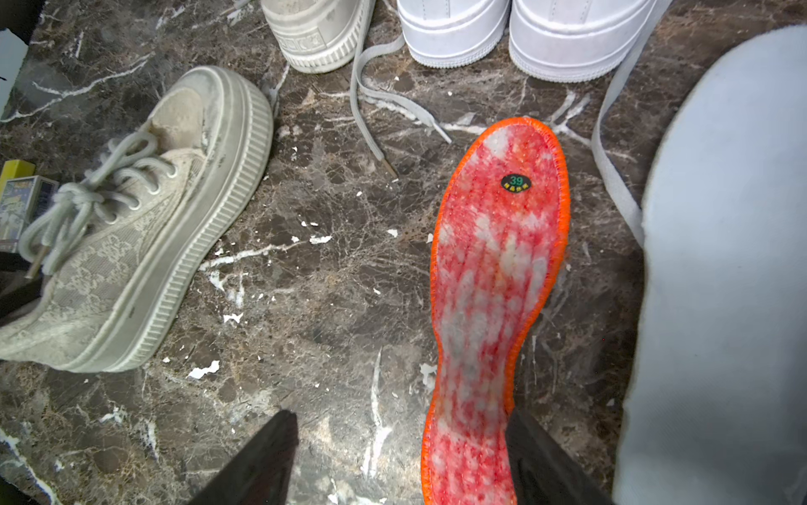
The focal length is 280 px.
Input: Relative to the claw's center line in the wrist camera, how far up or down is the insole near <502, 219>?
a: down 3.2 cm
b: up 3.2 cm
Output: b
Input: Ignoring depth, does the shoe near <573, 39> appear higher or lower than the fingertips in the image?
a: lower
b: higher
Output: b
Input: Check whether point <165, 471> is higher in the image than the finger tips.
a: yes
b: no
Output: b
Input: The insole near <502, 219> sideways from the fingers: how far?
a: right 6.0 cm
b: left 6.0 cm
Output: a
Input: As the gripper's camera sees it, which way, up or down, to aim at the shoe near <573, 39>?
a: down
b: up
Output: b
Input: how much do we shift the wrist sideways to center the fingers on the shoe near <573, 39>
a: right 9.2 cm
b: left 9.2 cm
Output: a
